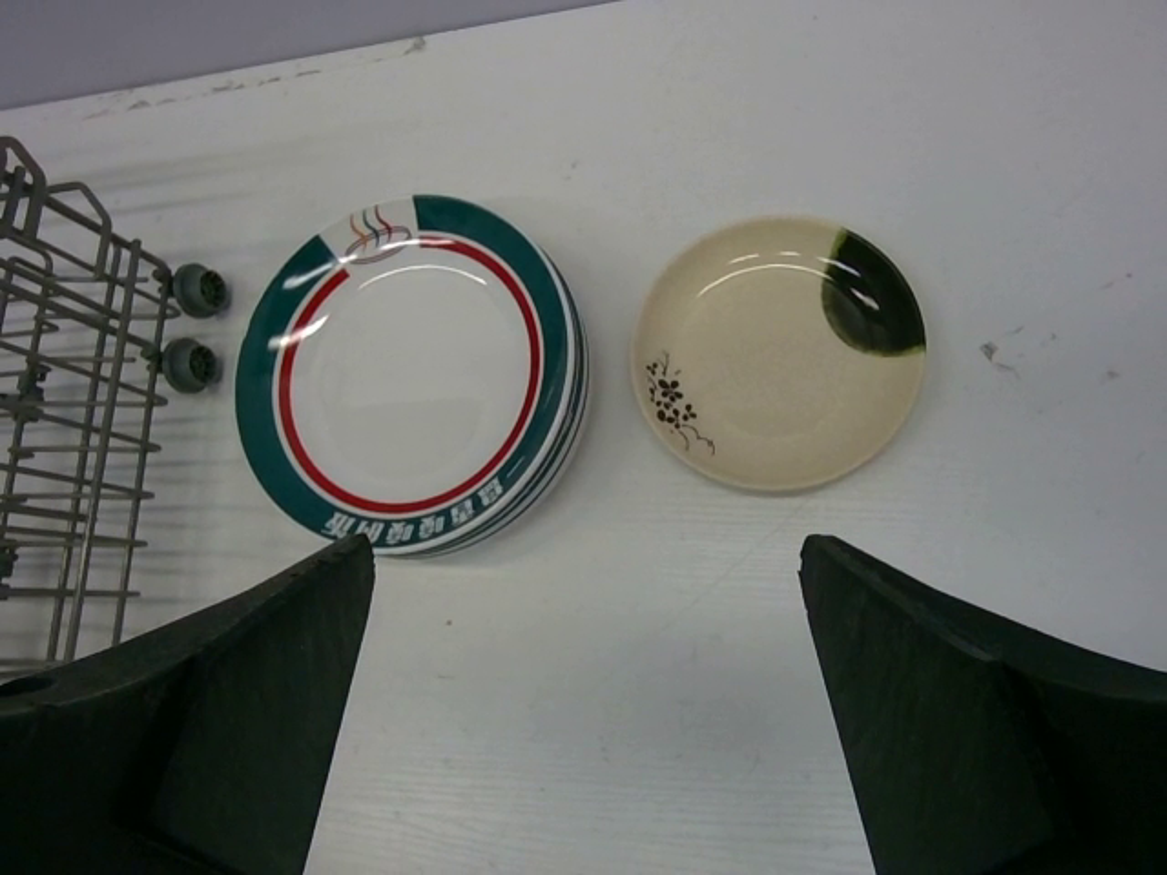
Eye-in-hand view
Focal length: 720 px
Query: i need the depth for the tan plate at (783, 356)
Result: Approx. 15.3 inches
